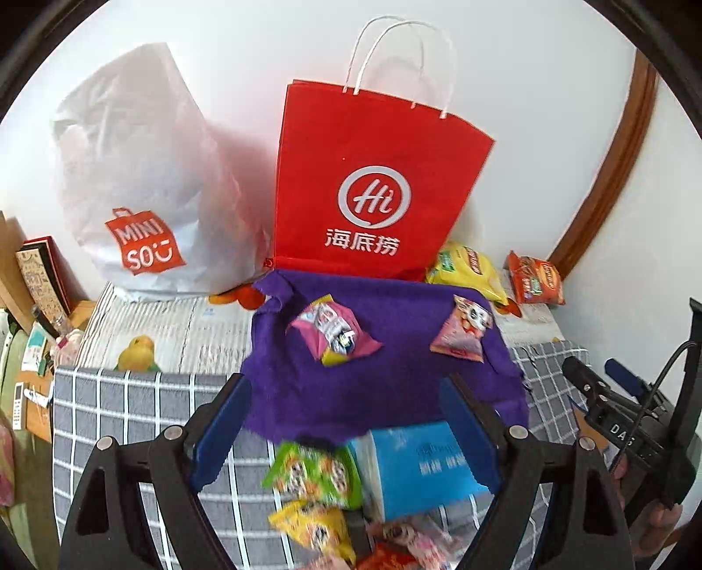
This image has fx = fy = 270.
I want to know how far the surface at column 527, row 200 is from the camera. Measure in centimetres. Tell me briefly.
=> Somewhere near 44.4 centimeters.
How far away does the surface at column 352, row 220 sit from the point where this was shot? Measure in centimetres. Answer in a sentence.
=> It's roughly 31.8 centimeters from the lens.
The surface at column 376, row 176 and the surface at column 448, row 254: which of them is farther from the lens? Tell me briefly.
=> Looks like the surface at column 448, row 254.
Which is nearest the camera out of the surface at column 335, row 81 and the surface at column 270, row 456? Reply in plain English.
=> The surface at column 270, row 456, by the look of it.
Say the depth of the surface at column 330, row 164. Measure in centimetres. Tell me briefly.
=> 25.7 centimeters.
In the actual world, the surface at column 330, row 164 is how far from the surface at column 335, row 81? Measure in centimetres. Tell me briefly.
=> Straight line: 15.0 centimeters.
